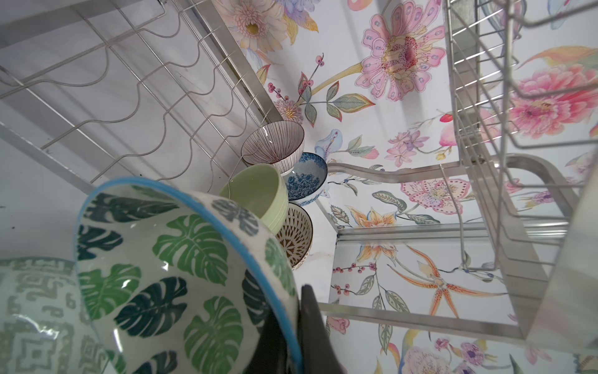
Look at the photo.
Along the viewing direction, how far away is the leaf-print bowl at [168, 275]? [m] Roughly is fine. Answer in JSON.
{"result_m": 0.13}
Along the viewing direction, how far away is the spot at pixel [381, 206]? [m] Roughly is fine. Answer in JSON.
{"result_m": 0.64}
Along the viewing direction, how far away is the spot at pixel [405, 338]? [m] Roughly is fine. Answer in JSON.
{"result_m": 0.51}
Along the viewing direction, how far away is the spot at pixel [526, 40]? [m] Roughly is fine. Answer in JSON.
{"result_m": 0.31}
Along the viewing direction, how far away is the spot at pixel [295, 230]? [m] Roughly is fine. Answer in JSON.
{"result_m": 0.33}
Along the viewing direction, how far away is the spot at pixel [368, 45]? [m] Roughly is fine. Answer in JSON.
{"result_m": 0.37}
